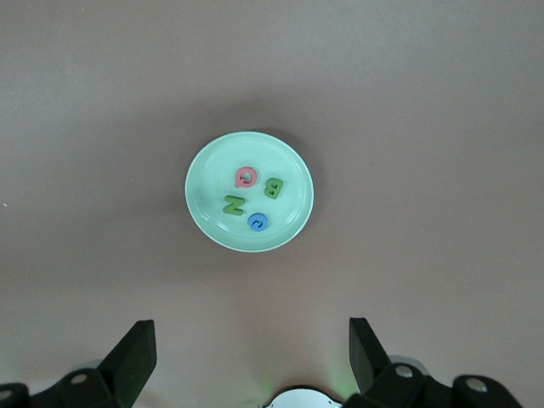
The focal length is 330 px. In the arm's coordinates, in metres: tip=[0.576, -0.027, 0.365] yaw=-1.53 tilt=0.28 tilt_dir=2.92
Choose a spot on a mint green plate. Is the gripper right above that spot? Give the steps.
Mint green plate: at (216, 178)
Where the gripper would land: (281, 155)
Gap right in the image ≈ -0.104 m
Gap up in the image ≈ -0.040 m
Image right, in the arm's axes = (cos(yaw), sin(yaw)) = (cos(-1.53), sin(-1.53)) = (0.041, -0.999)
Image up, in the arm's axes = (-sin(yaw), cos(yaw)) = (0.999, 0.041)
Move = gap right × image right + gap up × image up = -0.104 × (0.041, -0.999) + (-0.040) × (0.999, 0.041) = (-0.044, 0.102) m
Target = tip + move = (0.576, -0.027) + (-0.044, 0.102) = (0.532, 0.075) m
Length of the move = √((-0.044)² + 0.102²) = 0.111 m
Lined up (within 0.02 m)? 0.111 ≥ 0.02, so no
